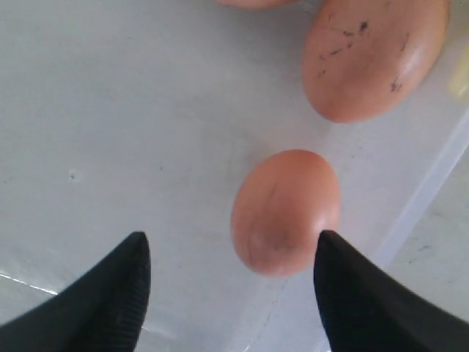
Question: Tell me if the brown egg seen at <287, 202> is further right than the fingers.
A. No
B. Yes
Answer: B. Yes

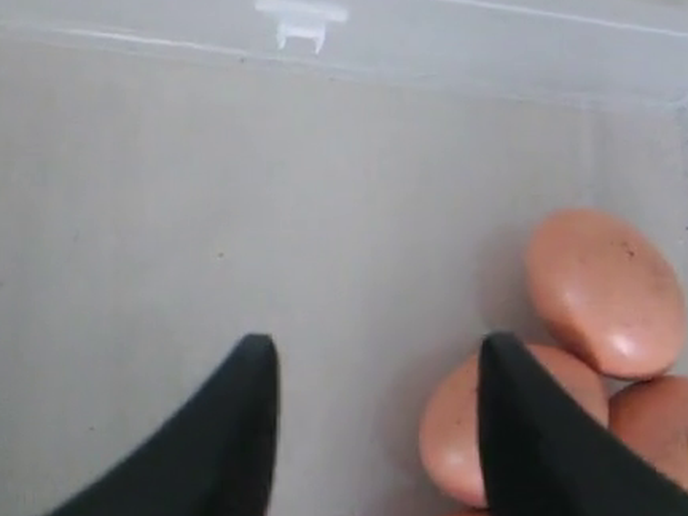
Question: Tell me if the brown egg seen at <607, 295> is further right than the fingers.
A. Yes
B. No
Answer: A. Yes

